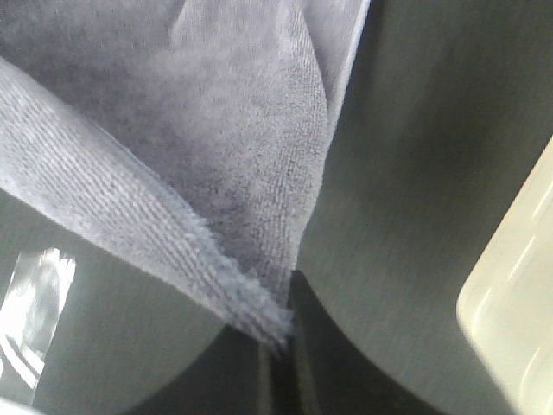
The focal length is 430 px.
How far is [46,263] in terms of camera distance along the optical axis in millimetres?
321

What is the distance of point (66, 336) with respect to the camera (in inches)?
12.98

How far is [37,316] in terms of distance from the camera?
1.073 ft

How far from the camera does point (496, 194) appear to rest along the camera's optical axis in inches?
12.24

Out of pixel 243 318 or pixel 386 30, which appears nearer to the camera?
pixel 243 318

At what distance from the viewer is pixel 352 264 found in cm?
32.0

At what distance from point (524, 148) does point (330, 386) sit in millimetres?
297

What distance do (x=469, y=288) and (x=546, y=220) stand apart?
0.231 feet

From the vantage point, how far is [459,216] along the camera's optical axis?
1.029 ft

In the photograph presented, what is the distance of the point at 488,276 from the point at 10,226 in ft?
1.135

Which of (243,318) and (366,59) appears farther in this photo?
(366,59)

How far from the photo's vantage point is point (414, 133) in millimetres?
305

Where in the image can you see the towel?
(217, 156)

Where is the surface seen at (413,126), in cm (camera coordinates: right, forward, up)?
(9.6, 30.4, 4.6)

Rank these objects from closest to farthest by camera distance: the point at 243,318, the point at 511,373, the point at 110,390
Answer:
the point at 243,318 < the point at 511,373 < the point at 110,390

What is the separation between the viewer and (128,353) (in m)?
0.332

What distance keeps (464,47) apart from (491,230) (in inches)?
5.11

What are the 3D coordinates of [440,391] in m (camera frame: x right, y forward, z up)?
(0.125, 0.335, -0.152)
